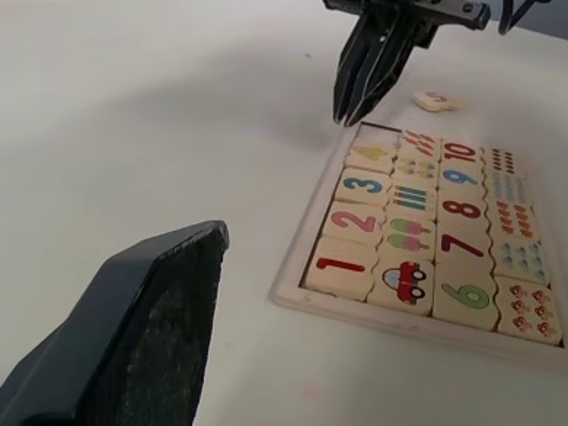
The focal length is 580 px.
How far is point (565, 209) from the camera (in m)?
0.35
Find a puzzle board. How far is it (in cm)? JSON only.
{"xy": [423, 242], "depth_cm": 28.0}
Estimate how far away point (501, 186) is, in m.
0.35
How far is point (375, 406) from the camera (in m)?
0.19
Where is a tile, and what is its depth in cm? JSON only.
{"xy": [340, 272], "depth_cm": 24.7}
